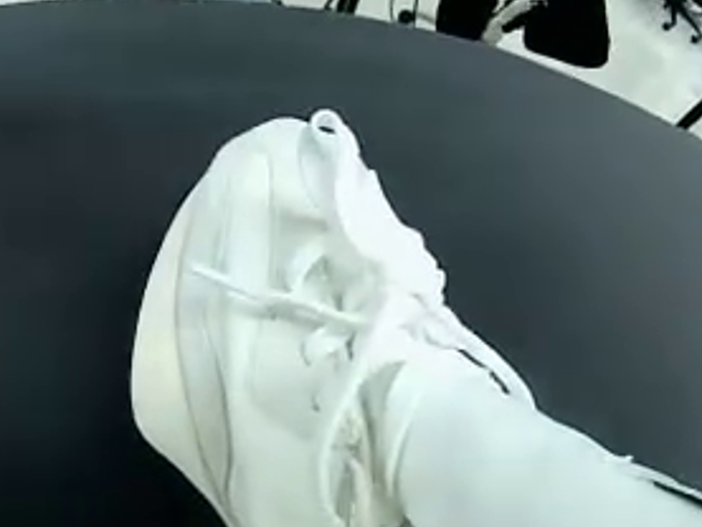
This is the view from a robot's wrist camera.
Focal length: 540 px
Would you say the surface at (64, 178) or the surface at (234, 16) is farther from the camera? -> The surface at (234, 16)
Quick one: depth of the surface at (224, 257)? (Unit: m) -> 0.153 m
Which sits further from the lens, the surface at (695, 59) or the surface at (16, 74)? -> The surface at (695, 59)
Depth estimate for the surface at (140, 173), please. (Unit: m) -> 0.309 m
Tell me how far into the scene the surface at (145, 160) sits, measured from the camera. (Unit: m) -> 0.315 m
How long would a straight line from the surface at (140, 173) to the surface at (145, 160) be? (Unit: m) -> 0.011 m
